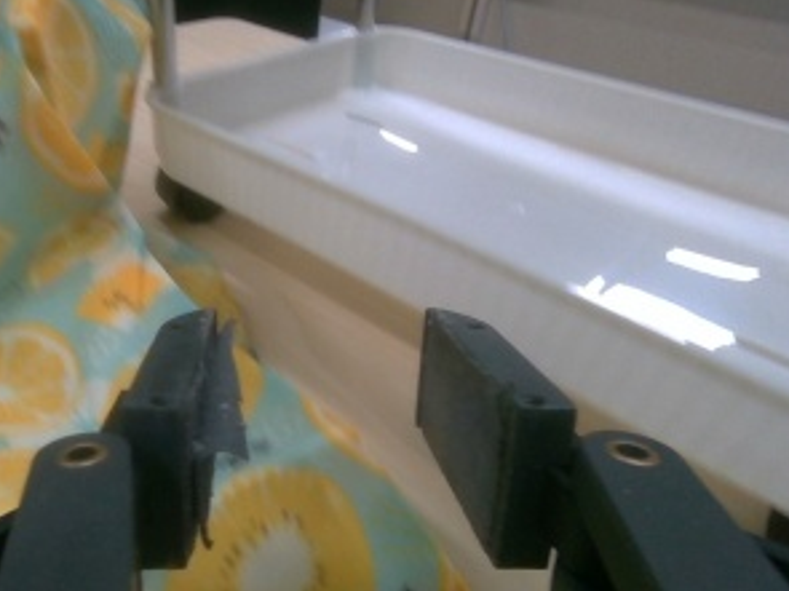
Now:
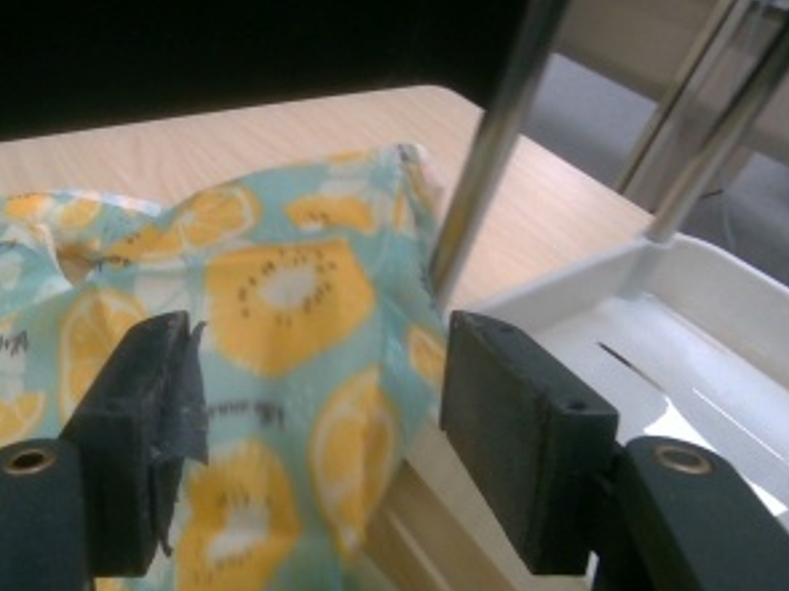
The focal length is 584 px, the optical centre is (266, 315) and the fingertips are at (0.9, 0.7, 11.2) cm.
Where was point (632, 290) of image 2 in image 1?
[364, 80]
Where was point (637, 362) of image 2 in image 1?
[385, 122]
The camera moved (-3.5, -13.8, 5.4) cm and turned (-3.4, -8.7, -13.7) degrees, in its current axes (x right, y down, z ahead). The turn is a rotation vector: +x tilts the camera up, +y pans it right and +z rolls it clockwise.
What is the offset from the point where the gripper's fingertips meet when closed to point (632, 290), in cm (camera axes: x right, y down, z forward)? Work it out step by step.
Same point in image 1: (364, 80)
Lens distortion: small
Corrected for the turn = (364, 80) rotated by (3.4, 8.7, 13.7) degrees = (524, 70)
Shift in y = 70 - 290 = -220 px
Pixels from centre = 70 - 315 = -245 px
Depth = (focal length * move down - pixels from centre * move ahead) / shift = (584 * (-13.8) - (-245) * 5.4) / (-220) = (-8059.2 - (-1323)) / (-220) = -6736.2 / (-220) = 30.6 cm
Right of the camera: about 19.4 cm
Down from the camera: about -1.3 cm
From the fingertips = (right, down, depth) - fingertips = (19.4, -1.3, 30.6) - (0.9, 0.7, 11.2) = (18.5, -2.0, 19.4) cm
Between the fingers? no
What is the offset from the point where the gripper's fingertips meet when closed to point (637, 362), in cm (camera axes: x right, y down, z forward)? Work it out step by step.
Same point in image 1: (385, 122)
Lens distortion: small
Corrected for the turn = (385, 122) rotated by (3.4, 8.7, 13.7) degrees = (535, 120)
Shift in y = 120 - 362 = -242 px
Pixels from centre = 120 - 315 = -195 px
Depth = (focal length * move down - pixels from centre * move ahead) / shift = (584 * (-13.8) - (-195) * 5.4) / (-242) = (-8059.2 - (-1053)) / (-242) = -7006.2 / (-242) = 29.0 cm
Right of the camera: about 18.6 cm
Down from the camera: about 2.4 cm
From the fingertips = (right, down, depth) - fingertips = (18.6, 2.4, 29.0) - (0.9, 0.7, 11.2) = (17.7, 1.7, 17.8) cm
Between the fingers? no
